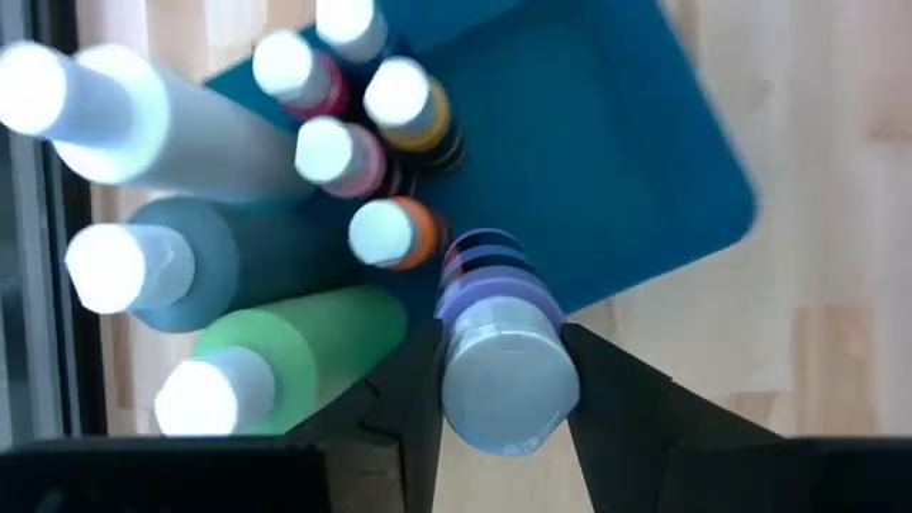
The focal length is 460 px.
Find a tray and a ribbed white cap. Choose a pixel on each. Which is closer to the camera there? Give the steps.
Tray: pixel (603, 173), depth: about 27.5 cm
Ribbed white cap: pixel (381, 227), depth: about 18.8 cm
Depths: 18.8 < 27.5
Answer: ribbed white cap
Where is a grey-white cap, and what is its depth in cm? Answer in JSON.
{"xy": [510, 379], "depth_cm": 8.5}
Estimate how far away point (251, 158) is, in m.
0.21
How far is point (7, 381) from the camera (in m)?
0.31
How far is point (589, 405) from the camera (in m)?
0.09
